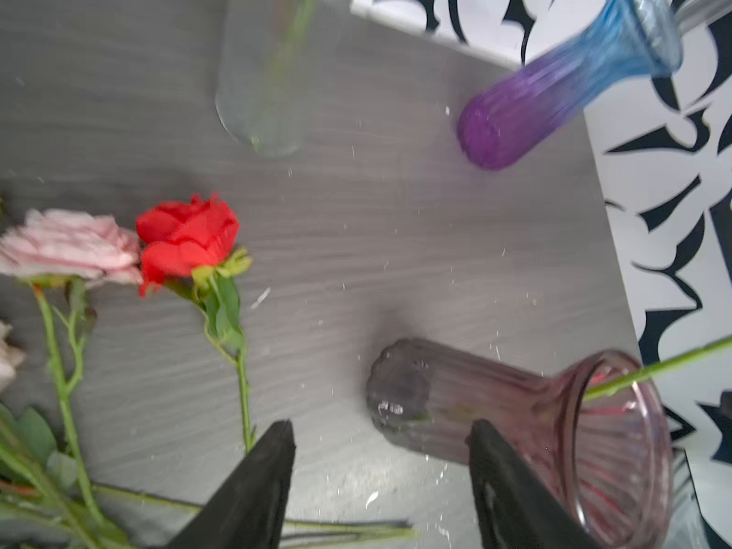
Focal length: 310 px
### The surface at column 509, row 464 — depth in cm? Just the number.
7.4

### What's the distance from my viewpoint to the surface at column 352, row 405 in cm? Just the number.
31.9

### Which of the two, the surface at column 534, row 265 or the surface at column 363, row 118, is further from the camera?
surface at column 534, row 265

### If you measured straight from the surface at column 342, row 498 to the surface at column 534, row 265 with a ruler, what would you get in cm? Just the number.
40.0

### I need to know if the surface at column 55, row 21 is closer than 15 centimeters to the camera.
no

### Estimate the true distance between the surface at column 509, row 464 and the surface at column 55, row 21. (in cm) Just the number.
41.1

